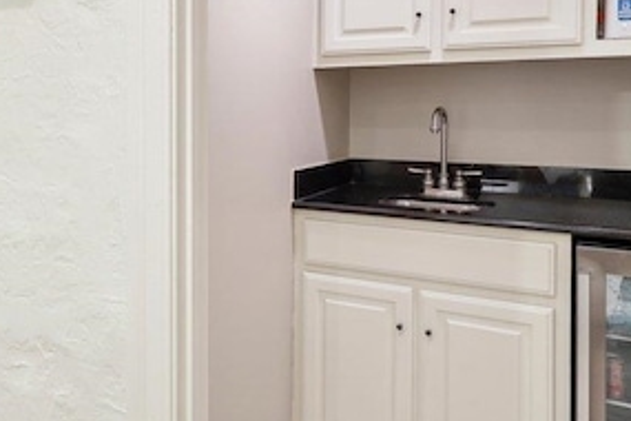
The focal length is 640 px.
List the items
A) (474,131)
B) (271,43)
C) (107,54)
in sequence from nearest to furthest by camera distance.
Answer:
(107,54), (271,43), (474,131)

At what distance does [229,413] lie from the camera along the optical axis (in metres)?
2.01

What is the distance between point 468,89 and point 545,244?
0.86m

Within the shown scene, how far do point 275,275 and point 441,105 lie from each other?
1078 millimetres

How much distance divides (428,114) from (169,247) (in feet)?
6.11

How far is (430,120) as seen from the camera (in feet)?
9.27

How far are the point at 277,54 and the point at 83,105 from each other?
107 cm

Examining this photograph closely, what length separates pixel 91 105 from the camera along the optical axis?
1222 mm

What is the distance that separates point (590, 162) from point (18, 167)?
2138 millimetres

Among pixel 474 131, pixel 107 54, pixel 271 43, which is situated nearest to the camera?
pixel 107 54

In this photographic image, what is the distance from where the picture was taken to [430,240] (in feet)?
7.42

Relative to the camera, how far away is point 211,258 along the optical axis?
1.84 meters

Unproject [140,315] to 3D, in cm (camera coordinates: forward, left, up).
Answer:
(123, 34, -20)

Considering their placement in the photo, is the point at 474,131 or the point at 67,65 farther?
the point at 474,131

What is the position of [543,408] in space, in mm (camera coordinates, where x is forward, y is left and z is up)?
(2230, -634, -560)

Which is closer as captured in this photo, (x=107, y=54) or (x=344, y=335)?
(x=107, y=54)

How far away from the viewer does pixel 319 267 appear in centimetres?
241

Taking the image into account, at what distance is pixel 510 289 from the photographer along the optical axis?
7.26 feet

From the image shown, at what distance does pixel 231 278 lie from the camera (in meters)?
1.97

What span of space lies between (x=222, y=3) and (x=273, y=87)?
44 cm

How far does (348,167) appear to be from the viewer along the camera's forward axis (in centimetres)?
293

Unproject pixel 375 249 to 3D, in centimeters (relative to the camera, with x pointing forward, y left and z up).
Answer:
(233, -18, -12)

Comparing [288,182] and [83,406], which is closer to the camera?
[83,406]
